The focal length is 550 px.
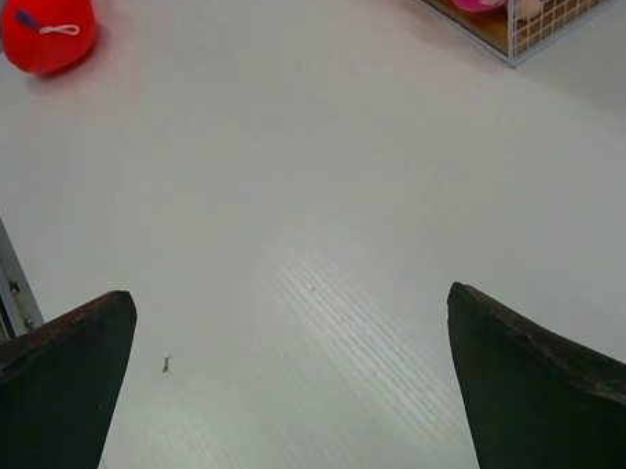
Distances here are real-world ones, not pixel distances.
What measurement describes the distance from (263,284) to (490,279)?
6.56 inches

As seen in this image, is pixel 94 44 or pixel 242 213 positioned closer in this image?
pixel 242 213

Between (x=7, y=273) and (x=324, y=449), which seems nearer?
(x=324, y=449)

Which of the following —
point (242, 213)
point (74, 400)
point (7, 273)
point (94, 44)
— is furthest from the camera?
point (94, 44)

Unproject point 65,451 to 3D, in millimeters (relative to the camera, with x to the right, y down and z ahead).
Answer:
(-49, 43, 107)

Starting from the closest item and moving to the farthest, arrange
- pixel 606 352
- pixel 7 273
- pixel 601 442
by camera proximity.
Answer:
pixel 601 442 < pixel 606 352 < pixel 7 273

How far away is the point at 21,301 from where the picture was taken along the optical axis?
0.487m

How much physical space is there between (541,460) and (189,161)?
18.32 inches

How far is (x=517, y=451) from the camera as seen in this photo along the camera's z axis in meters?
0.100

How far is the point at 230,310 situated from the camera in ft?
1.366

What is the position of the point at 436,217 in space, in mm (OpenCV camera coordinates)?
(93, -12, 409)

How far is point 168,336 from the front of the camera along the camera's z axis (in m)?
0.420

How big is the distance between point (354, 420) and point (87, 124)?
436mm

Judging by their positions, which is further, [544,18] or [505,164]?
[544,18]

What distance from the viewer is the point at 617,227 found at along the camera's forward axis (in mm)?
367

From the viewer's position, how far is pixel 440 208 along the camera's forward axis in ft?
1.353

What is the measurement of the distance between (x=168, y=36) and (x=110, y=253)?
296 mm

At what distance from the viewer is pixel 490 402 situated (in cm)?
11.5

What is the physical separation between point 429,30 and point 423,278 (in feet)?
0.867

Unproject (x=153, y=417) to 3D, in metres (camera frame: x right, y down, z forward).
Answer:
(-0.114, 0.131, 0.388)

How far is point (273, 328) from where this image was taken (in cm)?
39.8

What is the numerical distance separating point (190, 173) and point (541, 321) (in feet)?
1.063

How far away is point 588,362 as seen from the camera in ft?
0.297
